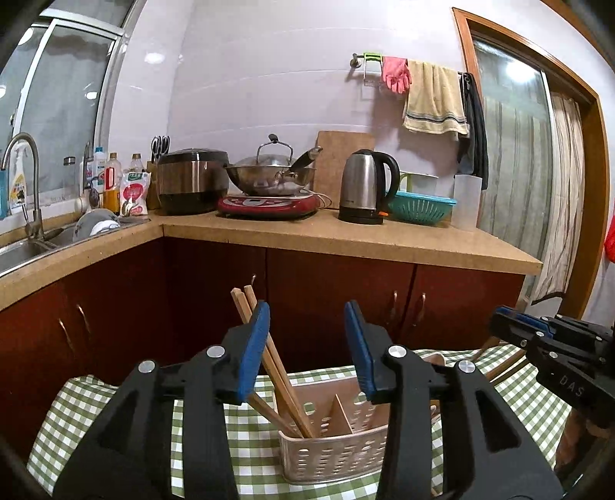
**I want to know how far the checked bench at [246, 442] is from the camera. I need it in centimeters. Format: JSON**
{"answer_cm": 22.6}

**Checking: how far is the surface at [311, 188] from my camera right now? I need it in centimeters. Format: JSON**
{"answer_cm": 103.1}

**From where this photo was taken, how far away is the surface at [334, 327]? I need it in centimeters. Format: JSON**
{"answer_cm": 59.1}

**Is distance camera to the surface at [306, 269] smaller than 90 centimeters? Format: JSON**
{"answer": true}

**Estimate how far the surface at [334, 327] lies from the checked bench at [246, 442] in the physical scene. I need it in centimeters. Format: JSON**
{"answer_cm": 39.8}

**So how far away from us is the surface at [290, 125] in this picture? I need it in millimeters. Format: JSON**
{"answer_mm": 1007}

